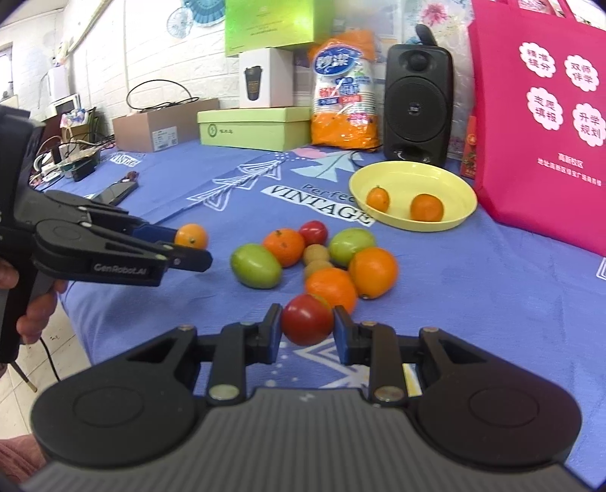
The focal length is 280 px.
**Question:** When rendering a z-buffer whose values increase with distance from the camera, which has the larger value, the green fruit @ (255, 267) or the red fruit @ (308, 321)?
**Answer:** the green fruit

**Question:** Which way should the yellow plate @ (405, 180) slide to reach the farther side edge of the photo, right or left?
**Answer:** left

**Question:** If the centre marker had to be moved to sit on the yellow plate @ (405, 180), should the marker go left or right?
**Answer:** right

